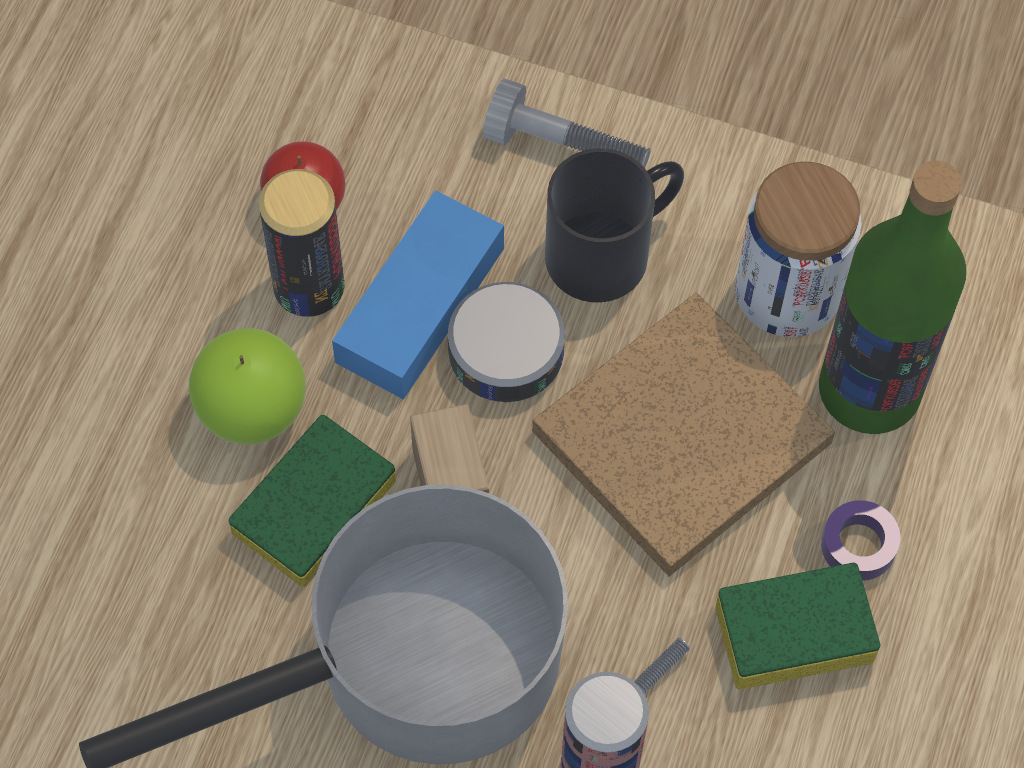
What depth would a depth sensor at the camera report for the bolt located at [546, 125]? In metres, please. Format: JSON

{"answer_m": 1.87}

Please give distance of the can located at [506, 342] from the block located at [418, 294]. In metres, please. Format: JSON

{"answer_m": 0.07}

Could you estimate how far the can located at [506, 342] is from the camera? In metres, please. Format: JSON

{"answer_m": 1.79}

i need the depth for the block located at [418, 294]
In metres, please. Format: JSON

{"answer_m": 1.80}

Report the depth value at the sponge located at [311, 498]. In metres, please. Format: JSON

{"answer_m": 1.74}

Where along the depth axis is the spot at [998, 692], counting from the camera? In metres, please. Format: JSON

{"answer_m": 1.71}

What's the depth to the spot at [313, 331]? In metres, please. Format: JSON

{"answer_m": 1.83}

If you measured straight from the sponge located at [311, 498] to the bolt located at [546, 125] with a ruler, what would you get? In metres, please. Format: JSON

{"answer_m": 0.35}

